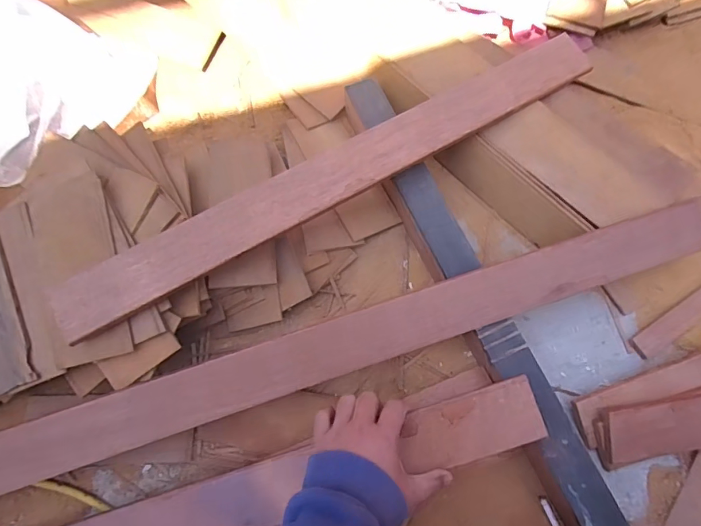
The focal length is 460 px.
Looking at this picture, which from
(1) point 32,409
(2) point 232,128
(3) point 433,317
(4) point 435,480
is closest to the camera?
(4) point 435,480

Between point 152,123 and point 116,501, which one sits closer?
point 116,501

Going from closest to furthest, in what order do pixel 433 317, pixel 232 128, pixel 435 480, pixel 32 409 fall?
1. pixel 435 480
2. pixel 433 317
3. pixel 32 409
4. pixel 232 128

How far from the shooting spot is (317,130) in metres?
0.670

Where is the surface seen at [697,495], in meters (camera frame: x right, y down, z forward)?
(0.417, 0.279, 0.535)

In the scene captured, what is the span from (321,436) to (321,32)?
0.593 m

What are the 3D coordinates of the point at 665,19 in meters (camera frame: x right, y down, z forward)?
(0.518, -0.401, 0.734)

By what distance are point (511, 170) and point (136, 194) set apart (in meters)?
0.464

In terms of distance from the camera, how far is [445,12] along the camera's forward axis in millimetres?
708

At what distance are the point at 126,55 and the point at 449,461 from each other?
0.737m

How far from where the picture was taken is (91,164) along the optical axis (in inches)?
21.29

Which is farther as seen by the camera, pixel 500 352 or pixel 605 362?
pixel 605 362

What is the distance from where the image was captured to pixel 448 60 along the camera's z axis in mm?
613

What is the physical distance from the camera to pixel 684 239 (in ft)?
1.794

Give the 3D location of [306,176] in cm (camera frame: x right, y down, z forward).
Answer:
(-5.1, -10.0, 53.3)

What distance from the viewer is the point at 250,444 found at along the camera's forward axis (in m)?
0.566

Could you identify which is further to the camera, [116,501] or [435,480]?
[116,501]

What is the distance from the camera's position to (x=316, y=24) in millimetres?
716

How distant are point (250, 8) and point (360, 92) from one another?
25.1cm

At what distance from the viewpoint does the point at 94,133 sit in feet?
1.963

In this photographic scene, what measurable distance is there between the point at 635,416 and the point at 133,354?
1.875 feet

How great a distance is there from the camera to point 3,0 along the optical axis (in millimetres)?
688

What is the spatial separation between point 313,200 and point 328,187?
0.075ft
